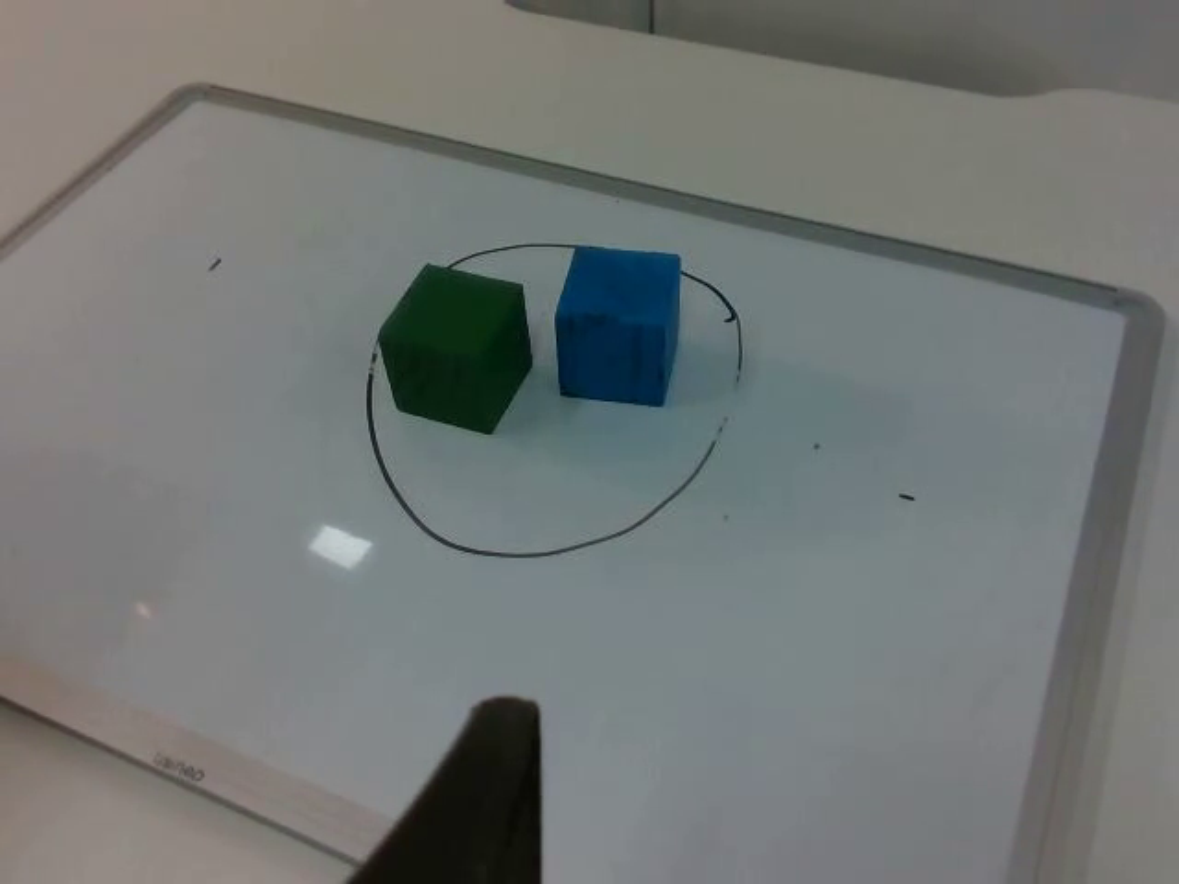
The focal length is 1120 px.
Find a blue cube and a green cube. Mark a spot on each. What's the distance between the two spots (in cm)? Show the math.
Blue cube: at (619, 295), depth ≈ 48.0 cm
Green cube: at (455, 348), depth ≈ 47.4 cm
Difference across the image ≈ 7.3 cm
Depth difference = 48.0 - 47.4 = 0.6 cm
Total distance = √(difference across the image² + depth difference²) = √(7.3² + 0.6²) = 7.3 cm
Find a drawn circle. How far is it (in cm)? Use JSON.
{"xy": [571, 474], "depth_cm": 49.1}
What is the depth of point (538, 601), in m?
0.448
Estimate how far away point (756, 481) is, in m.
0.484
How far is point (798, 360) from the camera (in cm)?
53.2
